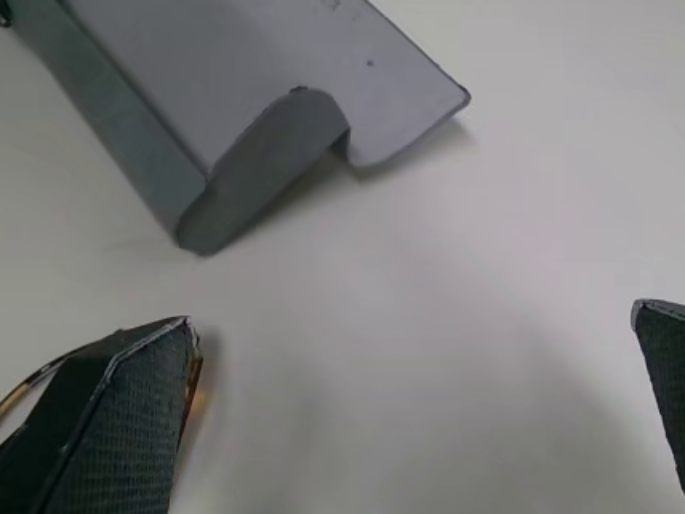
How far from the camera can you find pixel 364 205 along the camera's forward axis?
20.6cm

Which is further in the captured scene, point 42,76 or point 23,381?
point 42,76

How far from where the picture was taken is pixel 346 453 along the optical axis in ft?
0.49

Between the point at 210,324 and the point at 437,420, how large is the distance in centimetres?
6.5

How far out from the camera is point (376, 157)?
210 millimetres

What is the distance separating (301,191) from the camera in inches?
8.01

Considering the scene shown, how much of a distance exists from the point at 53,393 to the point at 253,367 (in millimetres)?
92

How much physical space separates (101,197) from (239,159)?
0.05m

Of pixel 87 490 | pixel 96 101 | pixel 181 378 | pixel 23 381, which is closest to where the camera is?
pixel 87 490

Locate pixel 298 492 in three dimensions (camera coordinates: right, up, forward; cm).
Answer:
(-1.0, -5.4, 14.2)

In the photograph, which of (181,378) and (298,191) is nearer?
(181,378)

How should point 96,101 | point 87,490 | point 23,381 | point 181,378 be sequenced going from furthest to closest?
point 96,101 → point 23,381 → point 181,378 → point 87,490

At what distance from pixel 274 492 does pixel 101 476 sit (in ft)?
0.27

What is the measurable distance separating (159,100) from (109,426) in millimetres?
134

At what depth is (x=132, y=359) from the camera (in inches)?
3.06

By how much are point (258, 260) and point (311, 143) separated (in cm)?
3.7

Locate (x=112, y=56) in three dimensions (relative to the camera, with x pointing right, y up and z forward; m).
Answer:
(-0.069, 0.060, 0.192)

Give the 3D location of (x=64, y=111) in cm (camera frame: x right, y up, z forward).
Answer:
(-8.9, 4.7, 20.5)

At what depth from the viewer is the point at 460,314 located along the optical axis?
0.602 ft

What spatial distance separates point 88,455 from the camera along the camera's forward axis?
0.06 meters

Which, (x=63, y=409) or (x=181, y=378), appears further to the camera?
(x=181, y=378)

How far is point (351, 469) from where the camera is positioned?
0.484 feet

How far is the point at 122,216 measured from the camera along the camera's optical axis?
185 mm
